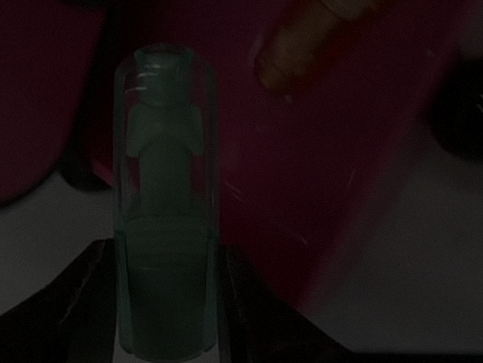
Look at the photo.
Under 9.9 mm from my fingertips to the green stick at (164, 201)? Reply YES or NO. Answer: NO
